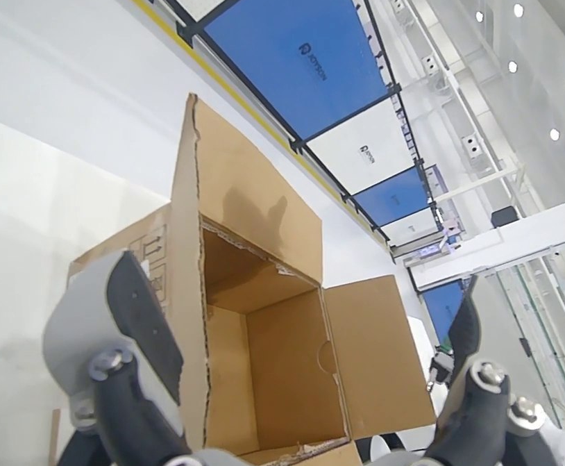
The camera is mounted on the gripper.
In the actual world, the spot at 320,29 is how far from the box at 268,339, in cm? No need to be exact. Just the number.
244
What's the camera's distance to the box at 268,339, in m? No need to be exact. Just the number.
0.54
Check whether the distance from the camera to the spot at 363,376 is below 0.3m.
no
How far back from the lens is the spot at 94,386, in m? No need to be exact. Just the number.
0.07
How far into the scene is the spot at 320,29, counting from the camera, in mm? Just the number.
2375
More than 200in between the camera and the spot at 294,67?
no
